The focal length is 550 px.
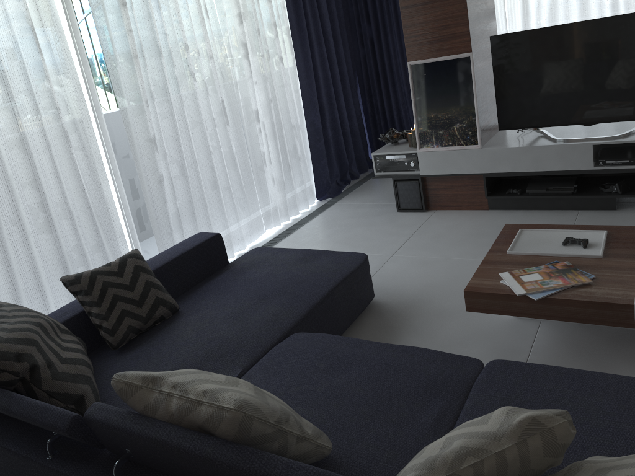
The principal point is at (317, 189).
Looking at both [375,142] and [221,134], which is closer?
[221,134]

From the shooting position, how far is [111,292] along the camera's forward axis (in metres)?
2.48

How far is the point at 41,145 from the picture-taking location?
3.01 metres

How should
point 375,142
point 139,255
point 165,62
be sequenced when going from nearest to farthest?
point 139,255 → point 165,62 → point 375,142

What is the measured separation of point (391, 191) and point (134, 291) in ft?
10.2

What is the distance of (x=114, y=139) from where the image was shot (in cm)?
360

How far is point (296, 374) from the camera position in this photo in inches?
79.3

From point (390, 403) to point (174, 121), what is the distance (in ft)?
8.41

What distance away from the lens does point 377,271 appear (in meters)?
3.51

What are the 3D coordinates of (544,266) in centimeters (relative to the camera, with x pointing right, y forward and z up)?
(99, 239, -34)

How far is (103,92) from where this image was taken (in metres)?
3.54

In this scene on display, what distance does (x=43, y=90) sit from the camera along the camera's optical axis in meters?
3.01

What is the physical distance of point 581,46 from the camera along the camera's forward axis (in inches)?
146

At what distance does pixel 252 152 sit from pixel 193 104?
75cm

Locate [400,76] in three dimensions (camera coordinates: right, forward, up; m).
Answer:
(0.87, 5.77, 1.19)

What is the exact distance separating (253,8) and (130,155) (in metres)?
1.63

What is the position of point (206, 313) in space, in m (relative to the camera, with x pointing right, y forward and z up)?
(-0.53, 2.60, -0.59)

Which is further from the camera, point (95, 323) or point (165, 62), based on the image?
point (165, 62)

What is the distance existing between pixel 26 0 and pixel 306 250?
206 centimetres

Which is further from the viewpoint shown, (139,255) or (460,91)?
(460,91)

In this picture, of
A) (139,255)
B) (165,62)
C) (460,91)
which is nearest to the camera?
(139,255)

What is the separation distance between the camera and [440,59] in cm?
404

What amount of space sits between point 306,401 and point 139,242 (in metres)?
2.18
